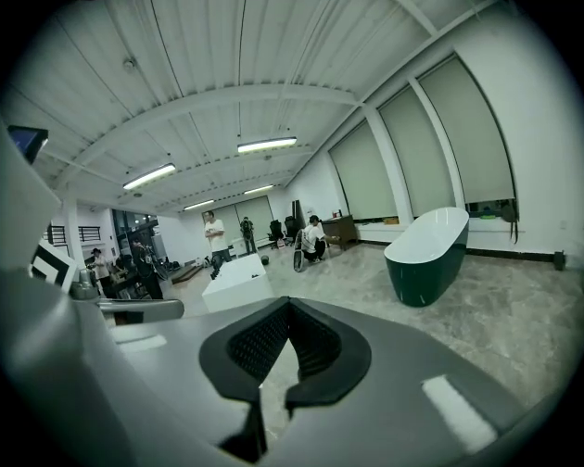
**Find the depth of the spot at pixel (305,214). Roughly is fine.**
Roughly 564 centimetres.

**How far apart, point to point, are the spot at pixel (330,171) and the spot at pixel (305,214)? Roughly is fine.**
Approximately 238 centimetres.

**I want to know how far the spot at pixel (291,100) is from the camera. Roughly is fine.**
I'd estimate 171 centimetres.

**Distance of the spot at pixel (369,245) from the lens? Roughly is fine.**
Close to 293 centimetres.

